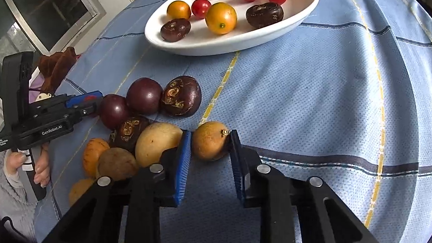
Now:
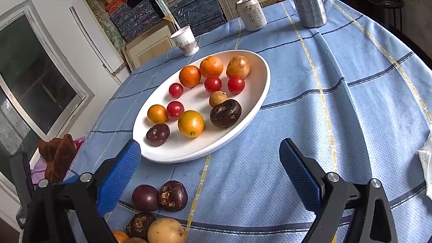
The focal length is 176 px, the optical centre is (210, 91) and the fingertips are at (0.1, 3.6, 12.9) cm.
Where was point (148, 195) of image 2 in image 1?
[148, 91]
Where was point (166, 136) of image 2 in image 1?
[186, 30]
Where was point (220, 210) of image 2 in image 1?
[243, 122]
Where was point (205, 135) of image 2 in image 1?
[235, 33]
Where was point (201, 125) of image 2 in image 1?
[234, 20]
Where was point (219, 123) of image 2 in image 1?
[256, 20]
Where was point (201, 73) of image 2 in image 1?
out of view
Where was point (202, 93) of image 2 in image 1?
[235, 0]
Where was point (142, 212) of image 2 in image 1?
[135, 115]
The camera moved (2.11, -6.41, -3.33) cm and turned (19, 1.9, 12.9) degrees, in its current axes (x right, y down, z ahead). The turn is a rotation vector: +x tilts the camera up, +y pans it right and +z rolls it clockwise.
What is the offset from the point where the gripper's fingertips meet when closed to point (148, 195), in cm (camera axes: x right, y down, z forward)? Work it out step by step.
Match in image 1: (148, 91)
Lens distortion: too large to triangulate
Depth ≈ 17.7 cm
Right of the camera ≈ -7.6 cm
Down from the camera ≈ 12.7 cm
From the fingertips = (right, down, depth) − fingertips = (-7.6, 12.7, 17.7) − (0.1, 3.6, 12.9) = (-7.7, 9.1, 4.8) cm
Between the fingers? no
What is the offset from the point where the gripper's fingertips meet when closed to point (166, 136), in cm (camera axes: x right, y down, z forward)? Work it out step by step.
Match in image 1: (186, 30)
Lens distortion: too large to triangulate
Depth ≈ 26.3 cm
Right of the camera ≈ -6.8 cm
Down from the camera ≈ 7.0 cm
From the fingertips = (right, down, depth) − fingertips = (-6.8, 7.0, 26.3) − (0.1, 3.6, 12.9) = (-6.9, 3.4, 13.4) cm
Between the fingers? no
